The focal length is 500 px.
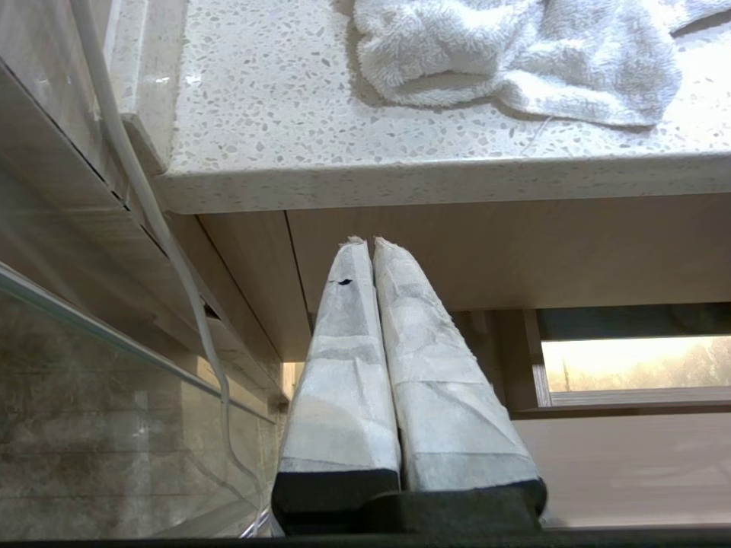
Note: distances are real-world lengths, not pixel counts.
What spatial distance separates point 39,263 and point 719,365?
908mm

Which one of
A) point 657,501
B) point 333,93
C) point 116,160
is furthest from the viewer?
point 657,501

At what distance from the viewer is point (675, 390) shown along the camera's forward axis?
0.643m

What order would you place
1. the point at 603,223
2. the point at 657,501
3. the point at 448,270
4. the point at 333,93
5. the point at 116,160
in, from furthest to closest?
the point at 657,501
the point at 448,270
the point at 603,223
the point at 333,93
the point at 116,160

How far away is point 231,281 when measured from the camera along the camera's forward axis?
1.291 feet

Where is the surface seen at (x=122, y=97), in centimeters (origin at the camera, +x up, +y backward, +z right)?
(6.7, -17.6, -9.2)

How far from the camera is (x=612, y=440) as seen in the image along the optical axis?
727mm

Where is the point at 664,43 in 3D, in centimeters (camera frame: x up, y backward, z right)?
(10.0, -22.2, 12.9)

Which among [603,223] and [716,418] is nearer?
[603,223]

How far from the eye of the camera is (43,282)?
7.36 inches

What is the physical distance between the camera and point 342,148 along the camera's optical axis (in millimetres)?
217

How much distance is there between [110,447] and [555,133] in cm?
88.5

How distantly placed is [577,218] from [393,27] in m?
0.194

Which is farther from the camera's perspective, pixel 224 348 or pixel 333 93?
pixel 224 348

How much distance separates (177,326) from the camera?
34.5 cm

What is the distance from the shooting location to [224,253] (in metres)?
0.350

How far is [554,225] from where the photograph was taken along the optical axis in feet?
1.126

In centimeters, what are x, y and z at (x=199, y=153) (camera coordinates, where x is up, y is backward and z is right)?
(5.4, -21.2, -7.5)

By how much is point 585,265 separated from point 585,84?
227 mm

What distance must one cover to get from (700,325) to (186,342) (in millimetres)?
795

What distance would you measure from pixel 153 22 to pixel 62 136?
7.8cm

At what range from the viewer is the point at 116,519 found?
0.786m

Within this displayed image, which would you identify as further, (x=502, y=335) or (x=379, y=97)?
(x=502, y=335)
